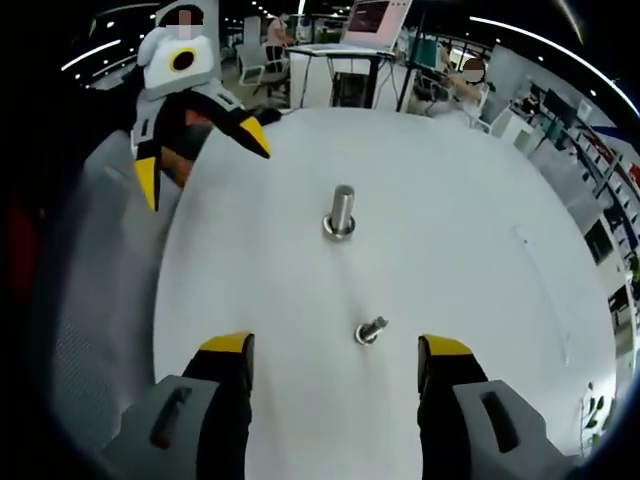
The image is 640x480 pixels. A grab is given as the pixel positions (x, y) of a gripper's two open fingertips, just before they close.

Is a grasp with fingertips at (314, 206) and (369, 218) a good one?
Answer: Yes

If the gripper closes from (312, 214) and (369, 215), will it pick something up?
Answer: Yes

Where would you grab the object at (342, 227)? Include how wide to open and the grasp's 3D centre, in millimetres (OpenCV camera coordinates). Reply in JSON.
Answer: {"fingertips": [[326, 211], [355, 212]], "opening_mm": 31, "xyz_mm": [14, -34, 219]}

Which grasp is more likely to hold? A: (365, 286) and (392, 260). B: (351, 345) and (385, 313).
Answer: B

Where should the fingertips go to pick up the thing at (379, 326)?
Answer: [[356, 317], [386, 342]]

